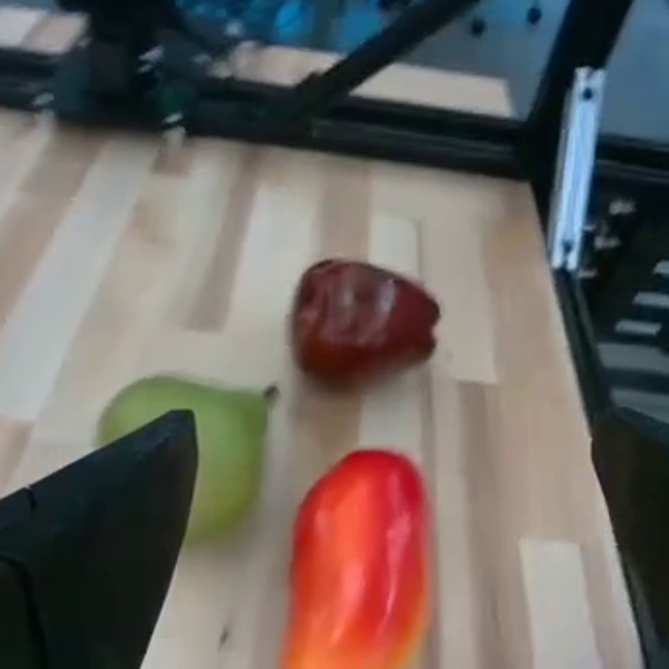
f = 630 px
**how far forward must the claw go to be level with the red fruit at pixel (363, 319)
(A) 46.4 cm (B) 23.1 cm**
(B)

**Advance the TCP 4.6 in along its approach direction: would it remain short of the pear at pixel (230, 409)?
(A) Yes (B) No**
(A)

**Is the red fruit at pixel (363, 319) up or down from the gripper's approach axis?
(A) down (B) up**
(A)

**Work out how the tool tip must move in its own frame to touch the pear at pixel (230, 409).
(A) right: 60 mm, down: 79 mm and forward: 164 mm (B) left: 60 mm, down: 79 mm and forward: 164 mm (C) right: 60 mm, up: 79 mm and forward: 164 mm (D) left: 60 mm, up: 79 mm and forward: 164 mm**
(B)

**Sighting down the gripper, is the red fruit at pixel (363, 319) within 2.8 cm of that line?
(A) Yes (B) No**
(B)

